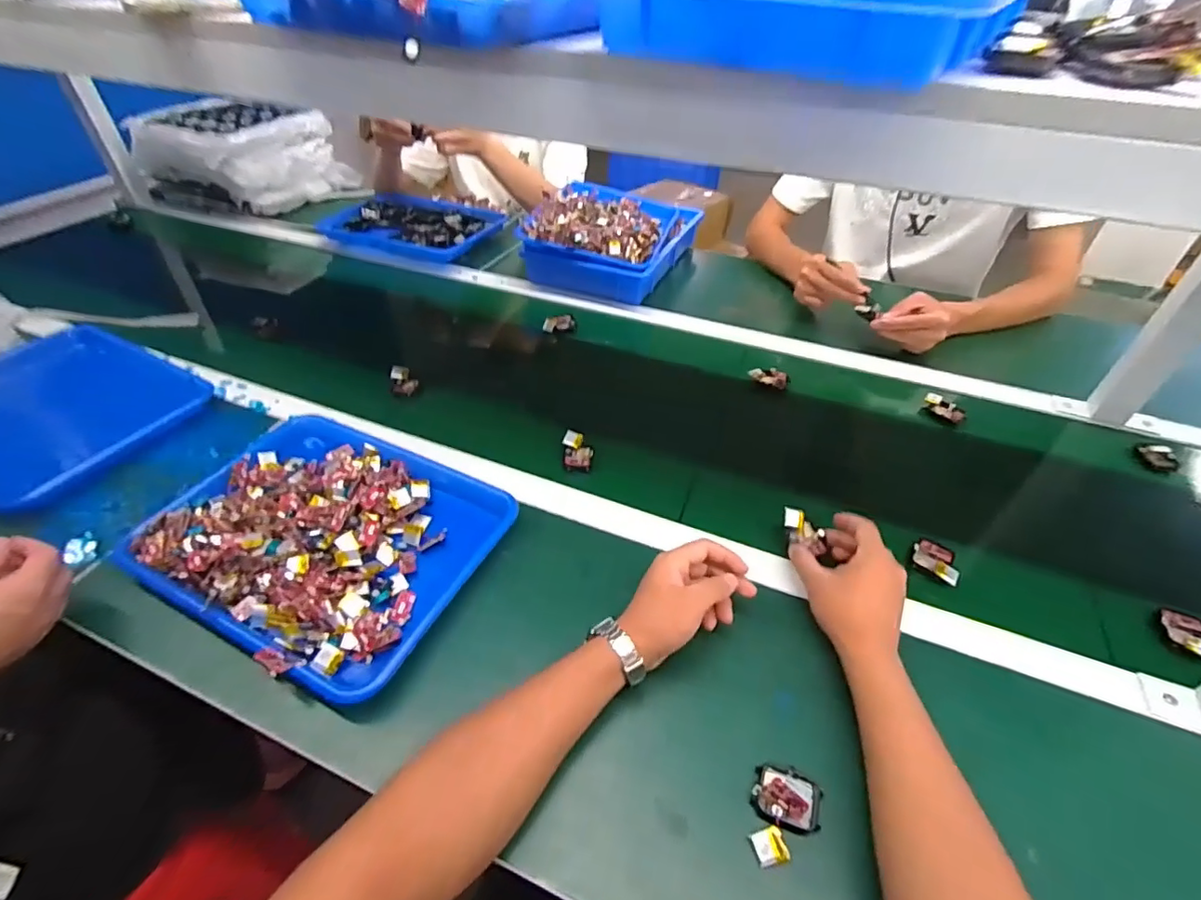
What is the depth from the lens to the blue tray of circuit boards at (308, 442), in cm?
58.0
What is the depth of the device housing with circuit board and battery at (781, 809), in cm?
40.1
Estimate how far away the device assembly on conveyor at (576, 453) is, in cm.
67.9
